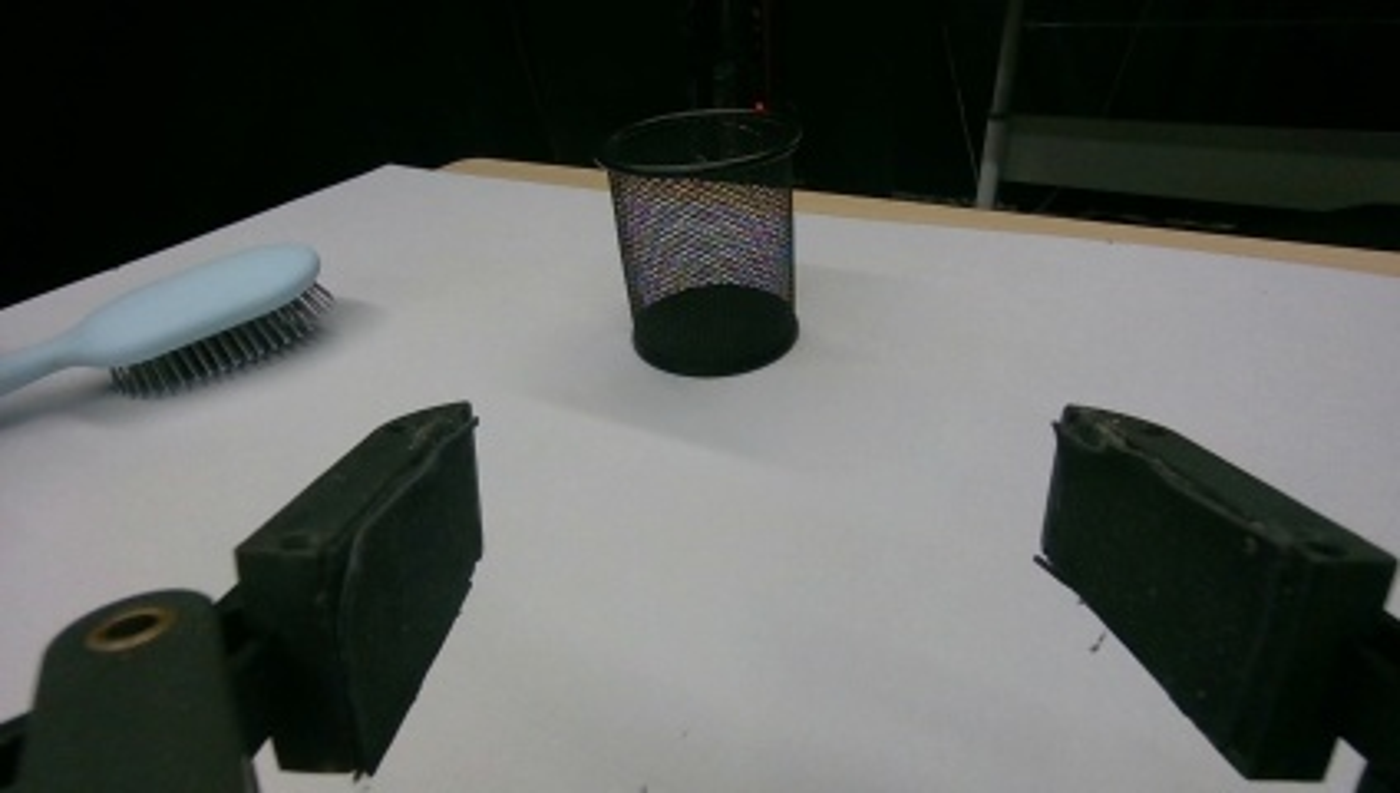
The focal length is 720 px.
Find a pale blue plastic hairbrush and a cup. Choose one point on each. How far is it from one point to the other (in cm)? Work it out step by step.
Pale blue plastic hairbrush: pixel (216, 318), depth ≈ 34.8 cm
Cup: pixel (691, 328), depth ≈ 32.0 cm
Gap across the image ≈ 23.3 cm
Depth gap = 34.8 - 32.0 = 2.8 cm
Total distance = √(gap across the image² + depth gap²) = √(23.3² + 2.8²) = 23.5 cm
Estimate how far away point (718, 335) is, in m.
0.321
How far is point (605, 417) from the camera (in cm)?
31.2
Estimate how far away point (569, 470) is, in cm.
28.5
